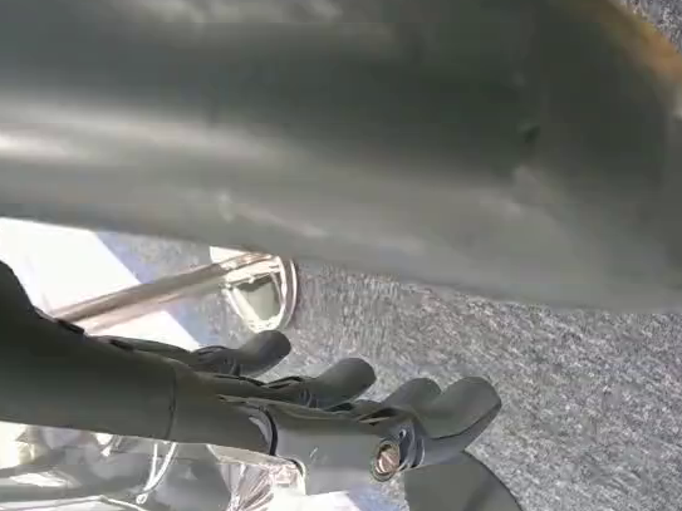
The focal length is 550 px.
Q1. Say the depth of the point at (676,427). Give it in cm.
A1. Close to 66.2 centimeters.

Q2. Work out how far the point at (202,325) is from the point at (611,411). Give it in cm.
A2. Best guess: 125.5 centimeters.

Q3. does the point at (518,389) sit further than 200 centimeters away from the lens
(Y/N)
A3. N.

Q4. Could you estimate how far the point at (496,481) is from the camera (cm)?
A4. I'd say 92.4 centimeters.

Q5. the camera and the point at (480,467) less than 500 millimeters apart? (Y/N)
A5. N.

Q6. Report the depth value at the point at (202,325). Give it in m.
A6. Looks like 1.698 meters.

